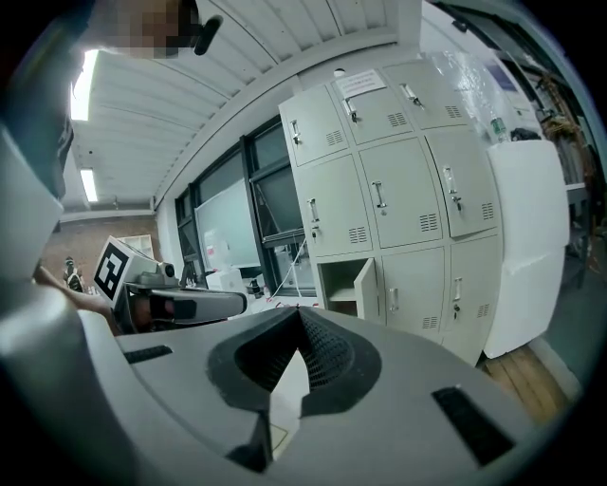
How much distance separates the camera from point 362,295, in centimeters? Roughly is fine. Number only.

36

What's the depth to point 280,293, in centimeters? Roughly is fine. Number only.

174

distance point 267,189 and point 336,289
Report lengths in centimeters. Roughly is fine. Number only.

143

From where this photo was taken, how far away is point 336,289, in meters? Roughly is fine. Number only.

0.81

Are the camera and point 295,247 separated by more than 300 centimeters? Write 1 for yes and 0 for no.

0

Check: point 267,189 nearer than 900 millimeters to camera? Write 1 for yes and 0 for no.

0

